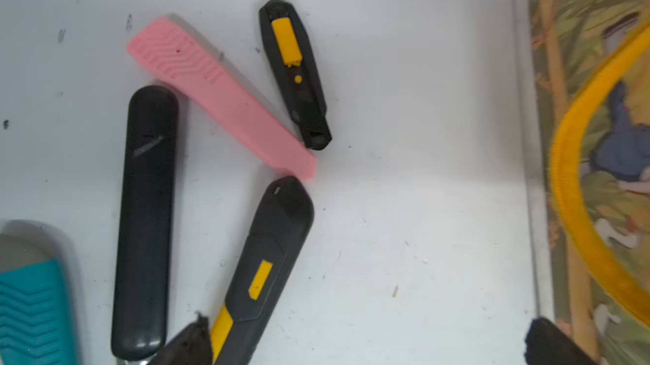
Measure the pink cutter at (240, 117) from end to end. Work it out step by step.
Physical size ~ 14.3 cm
Endpoints: (142, 30), (310, 180)
Apparent size = sqrt((310 - 142)**2 + (180 - 30)**2) = 225 px
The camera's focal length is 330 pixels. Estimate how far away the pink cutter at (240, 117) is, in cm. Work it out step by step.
Distance from the camera = focal length * physical size / apparent size = 330 * 14.3 / 225 = 21.0 cm
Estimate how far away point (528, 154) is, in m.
0.282
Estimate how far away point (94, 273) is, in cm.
19.4
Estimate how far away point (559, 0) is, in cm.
26.6
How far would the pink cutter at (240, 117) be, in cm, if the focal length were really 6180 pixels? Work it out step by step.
Distance from the camera = focal length * physical size / apparent size = 6180 * 14.3 / 225 = 392.8 cm
